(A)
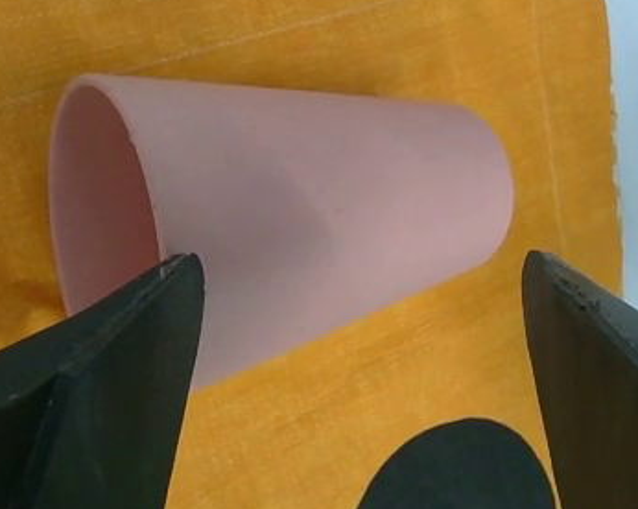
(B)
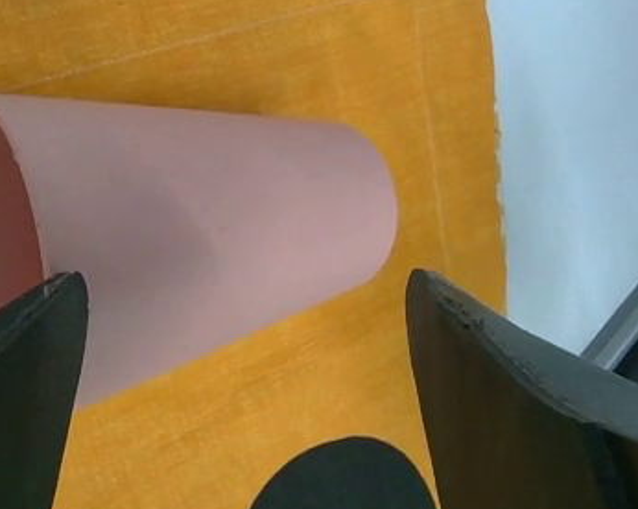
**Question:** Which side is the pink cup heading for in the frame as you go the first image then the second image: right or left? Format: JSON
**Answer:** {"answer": "left"}

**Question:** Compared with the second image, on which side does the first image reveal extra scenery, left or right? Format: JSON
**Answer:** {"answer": "left"}

